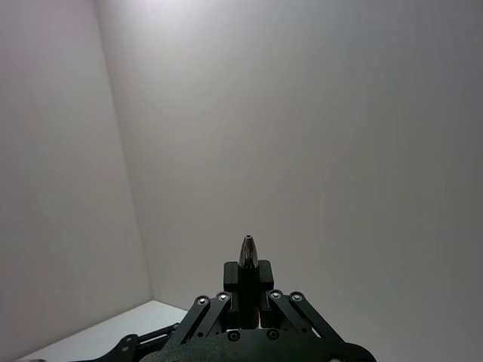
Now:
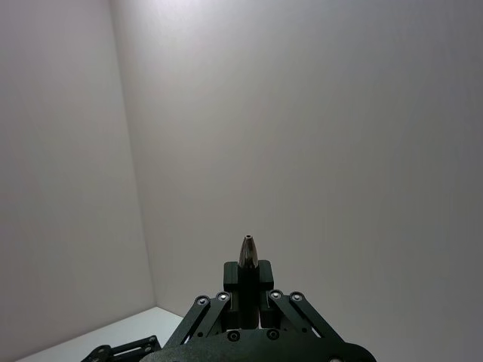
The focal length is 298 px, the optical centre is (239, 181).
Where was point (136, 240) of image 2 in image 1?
[131, 236]
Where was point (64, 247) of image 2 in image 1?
[59, 246]
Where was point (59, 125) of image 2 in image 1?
[49, 124]
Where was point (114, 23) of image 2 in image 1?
[99, 18]
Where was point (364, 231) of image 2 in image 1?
[356, 220]
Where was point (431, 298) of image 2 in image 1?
[417, 278]
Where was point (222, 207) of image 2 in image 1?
[218, 201]
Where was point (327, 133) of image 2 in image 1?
[320, 130]
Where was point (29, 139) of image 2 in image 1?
[18, 138]
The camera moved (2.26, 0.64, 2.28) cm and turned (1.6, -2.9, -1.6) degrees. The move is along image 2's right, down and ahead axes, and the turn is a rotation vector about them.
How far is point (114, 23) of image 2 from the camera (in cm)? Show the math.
In image 1: (99, 18)
Lens distortion: small
Corrected for the turn = (99, 18) rotated by (-1.6, 2.9, 1.6) degrees = (123, 29)
Disparity in x = 123 - 114 = 9 px, too small to triangulate
Depth by eye ≈ 96.2 cm
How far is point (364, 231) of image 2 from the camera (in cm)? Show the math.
In image 1: (356, 220)
Lens distortion: small
Corrected for the turn = (356, 220) rotated by (-1.6, 2.9, 1.6) degrees = (373, 233)
Disparity in x = 373 - 364 = 9 px, too small to triangulate
Depth by eye ≈ 41.3 cm
